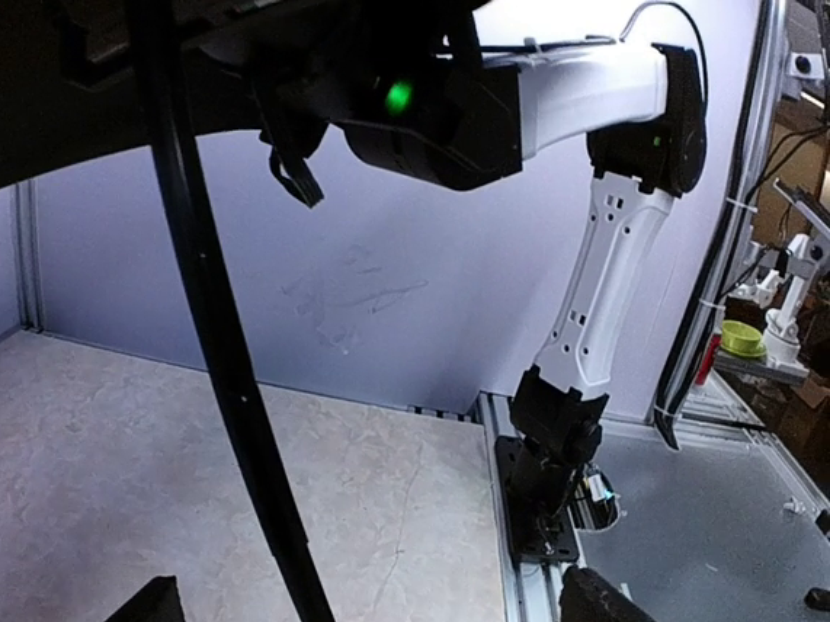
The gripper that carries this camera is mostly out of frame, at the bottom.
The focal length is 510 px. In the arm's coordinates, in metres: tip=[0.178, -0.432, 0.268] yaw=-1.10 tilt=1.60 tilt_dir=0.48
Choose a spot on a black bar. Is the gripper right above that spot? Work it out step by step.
Black bar: pixel (153, 54)
Where the gripper would land: below the image
Offset right in the image ≈ -0.053 m
Offset up in the image ≈ 0.029 m
Image right, in the arm's axes = (cos(yaw), sin(yaw)) = (cos(-1.10), sin(-1.10)) = (0.454, -0.891)
Image up, in the arm's axes = (-sin(yaw), cos(yaw)) = (0.891, 0.454)
Move = offset right * image right + offset up * image up = -0.053 * (0.454, -0.891) + 0.029 * (0.891, 0.454) = (0.002, 0.060) m
Goal = tip + move = (0.178, -0.432) + (0.002, 0.060) = (0.180, -0.372) m
Length of the move = sqrt(0.002^2 + 0.060^2) = 0.060 m
Lined up (within 0.02 m)? 0.060 >= 0.02, so no
